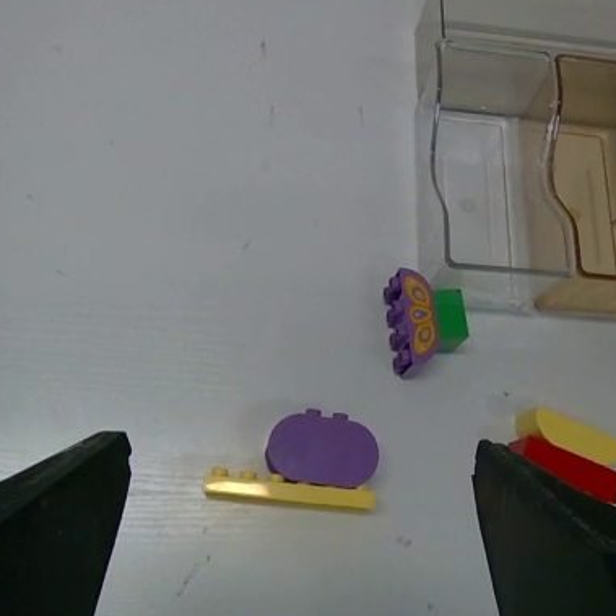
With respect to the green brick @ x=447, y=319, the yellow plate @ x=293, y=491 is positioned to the left in the frame.
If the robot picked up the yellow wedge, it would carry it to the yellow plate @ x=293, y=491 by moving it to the left in the frame.
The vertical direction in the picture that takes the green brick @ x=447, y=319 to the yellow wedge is down.
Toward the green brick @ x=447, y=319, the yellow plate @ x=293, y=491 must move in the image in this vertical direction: up.
